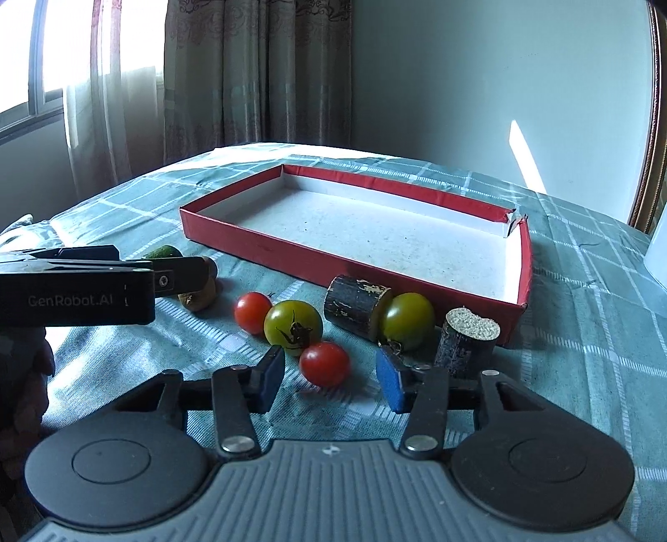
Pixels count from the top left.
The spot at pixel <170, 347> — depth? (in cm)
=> That's 18.1 cm.
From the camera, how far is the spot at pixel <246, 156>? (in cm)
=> Roughly 62.5 cm.
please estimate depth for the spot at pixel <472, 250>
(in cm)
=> About 29.4 cm from the camera.
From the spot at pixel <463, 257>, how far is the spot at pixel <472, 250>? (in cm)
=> About 2.1 cm.
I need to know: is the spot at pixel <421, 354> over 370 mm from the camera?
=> Nope.
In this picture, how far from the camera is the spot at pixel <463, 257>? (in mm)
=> Looks like 283 mm.
